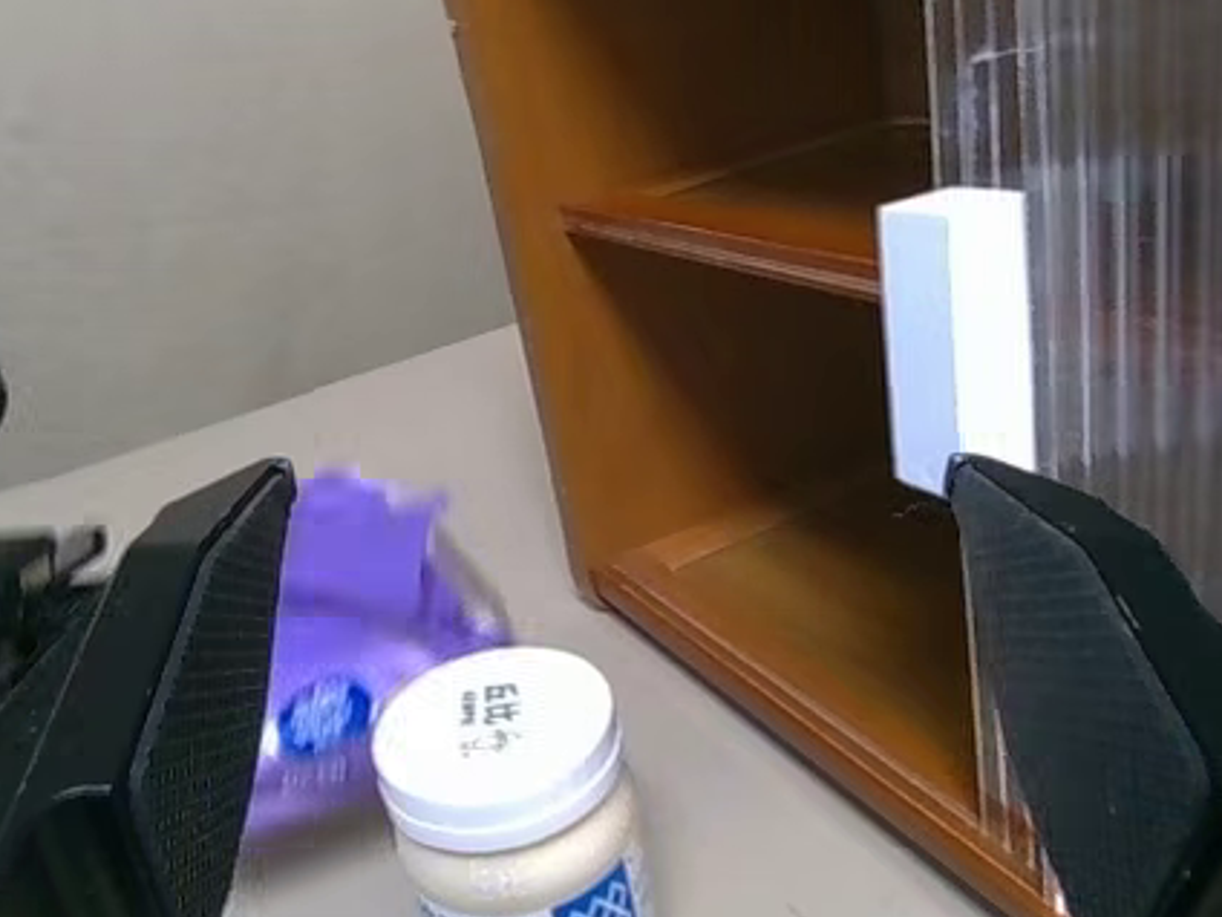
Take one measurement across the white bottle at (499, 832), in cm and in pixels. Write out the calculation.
Real span ≈ 5.3 cm
Opposite edges: (402, 855), (635, 801)
Apparent span = √((635 - 402)² + (855 - 801)²) = 239 px
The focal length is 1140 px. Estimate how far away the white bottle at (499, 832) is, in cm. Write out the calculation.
Distance = focal length × real span / apparent span = 1140 × 5.3 / 239 = 25.3 cm
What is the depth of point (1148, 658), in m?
0.076
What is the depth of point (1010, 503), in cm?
9.8
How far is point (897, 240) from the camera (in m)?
0.212
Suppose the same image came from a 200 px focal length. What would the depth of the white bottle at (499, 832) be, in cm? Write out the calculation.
Distance = focal length × real span / apparent span = 200 × 5.3 / 239 = 4.4 cm
